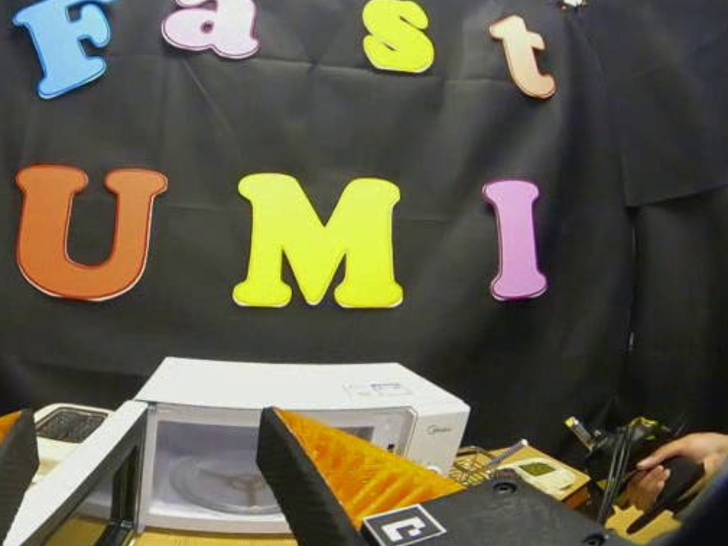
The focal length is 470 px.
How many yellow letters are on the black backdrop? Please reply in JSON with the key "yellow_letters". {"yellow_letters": 2}
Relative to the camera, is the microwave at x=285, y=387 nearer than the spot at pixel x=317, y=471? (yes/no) no
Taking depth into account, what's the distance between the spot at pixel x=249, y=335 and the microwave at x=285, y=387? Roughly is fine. roughly 0.28 m
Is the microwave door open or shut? The microwave door is open.
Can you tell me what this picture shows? A gripper with orange and black fingers is in front of a white microwave on a table, with colourful letters spelling "Fast UMI" on a black cloth behind it and a person's hand at the right.
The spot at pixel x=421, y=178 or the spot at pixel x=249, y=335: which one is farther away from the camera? the spot at pixel x=421, y=178
